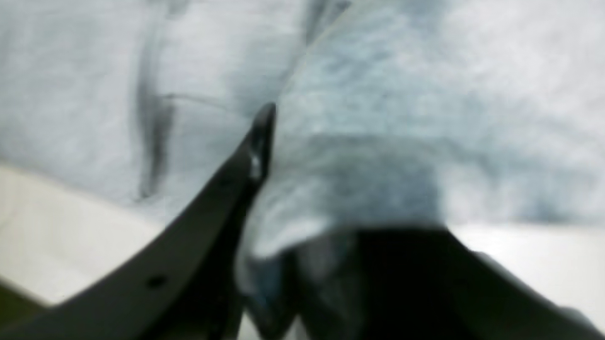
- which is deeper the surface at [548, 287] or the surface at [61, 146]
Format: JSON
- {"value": "surface at [61, 146]"}
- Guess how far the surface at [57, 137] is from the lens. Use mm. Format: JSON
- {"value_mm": 215}
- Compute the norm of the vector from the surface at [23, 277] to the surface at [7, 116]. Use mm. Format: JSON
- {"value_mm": 113}
